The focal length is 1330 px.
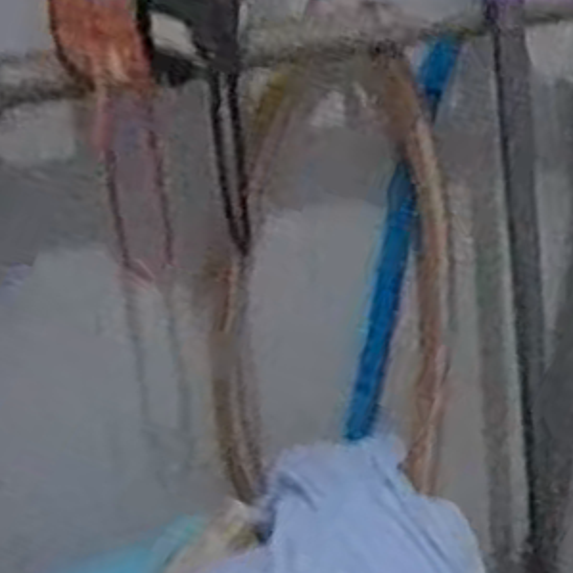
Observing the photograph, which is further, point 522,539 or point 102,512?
point 522,539

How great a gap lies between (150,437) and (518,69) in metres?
0.347

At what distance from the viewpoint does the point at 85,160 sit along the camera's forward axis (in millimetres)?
769

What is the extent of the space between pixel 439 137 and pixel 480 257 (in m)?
0.107

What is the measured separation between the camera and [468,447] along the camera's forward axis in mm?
1000

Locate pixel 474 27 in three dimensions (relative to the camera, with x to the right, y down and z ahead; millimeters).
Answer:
(111, -152, 797)

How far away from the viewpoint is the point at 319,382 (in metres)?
1.006

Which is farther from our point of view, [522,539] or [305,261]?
[522,539]

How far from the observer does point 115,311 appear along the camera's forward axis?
2.744 ft

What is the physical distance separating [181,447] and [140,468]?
0.104 feet

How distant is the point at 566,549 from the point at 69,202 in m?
0.521

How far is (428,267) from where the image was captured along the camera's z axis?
89.6 centimetres

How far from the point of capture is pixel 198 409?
3.013ft

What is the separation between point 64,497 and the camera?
2.950 ft

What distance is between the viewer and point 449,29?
2.666 ft

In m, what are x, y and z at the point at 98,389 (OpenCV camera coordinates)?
(-0.121, 0.067, 0.861)

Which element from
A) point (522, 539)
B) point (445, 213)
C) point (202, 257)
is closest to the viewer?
point (202, 257)

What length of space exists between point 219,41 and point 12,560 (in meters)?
0.408

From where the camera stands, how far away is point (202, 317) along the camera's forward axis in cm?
84.1

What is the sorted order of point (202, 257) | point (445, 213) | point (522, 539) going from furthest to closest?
point (522, 539), point (445, 213), point (202, 257)

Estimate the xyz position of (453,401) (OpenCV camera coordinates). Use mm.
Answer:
(123, 85, 974)

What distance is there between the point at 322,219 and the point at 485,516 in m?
0.289
